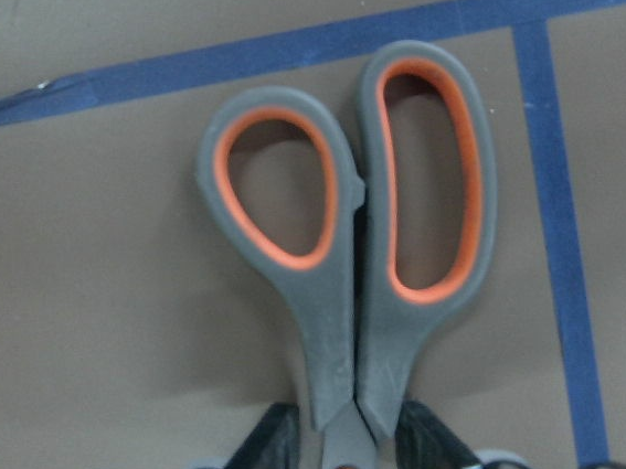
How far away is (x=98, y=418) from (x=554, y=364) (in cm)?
13.3

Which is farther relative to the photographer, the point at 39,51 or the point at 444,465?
the point at 39,51

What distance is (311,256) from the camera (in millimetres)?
132

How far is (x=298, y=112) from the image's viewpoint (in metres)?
0.14

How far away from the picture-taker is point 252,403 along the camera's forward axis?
0.481 feet

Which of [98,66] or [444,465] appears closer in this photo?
[444,465]

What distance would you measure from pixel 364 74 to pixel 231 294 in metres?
0.07

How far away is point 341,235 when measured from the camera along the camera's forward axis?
5.17 inches

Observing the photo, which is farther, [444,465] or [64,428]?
[64,428]

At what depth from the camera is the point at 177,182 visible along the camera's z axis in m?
0.14

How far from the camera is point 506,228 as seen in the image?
5.76 inches

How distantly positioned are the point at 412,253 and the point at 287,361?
0.05 meters

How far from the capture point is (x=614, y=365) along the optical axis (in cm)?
15.1

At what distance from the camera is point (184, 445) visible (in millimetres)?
147

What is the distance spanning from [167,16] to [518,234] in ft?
0.38

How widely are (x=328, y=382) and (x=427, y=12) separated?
0.338 feet

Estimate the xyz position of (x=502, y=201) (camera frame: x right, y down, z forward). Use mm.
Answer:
(53, -9, 146)

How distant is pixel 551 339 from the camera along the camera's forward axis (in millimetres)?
149

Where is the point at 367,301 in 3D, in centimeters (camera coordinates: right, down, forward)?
(1.4, 1.8, 13.3)

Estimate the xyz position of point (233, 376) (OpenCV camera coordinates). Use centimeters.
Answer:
(-2.3, 4.1, 14.6)

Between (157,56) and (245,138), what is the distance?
0.03 meters
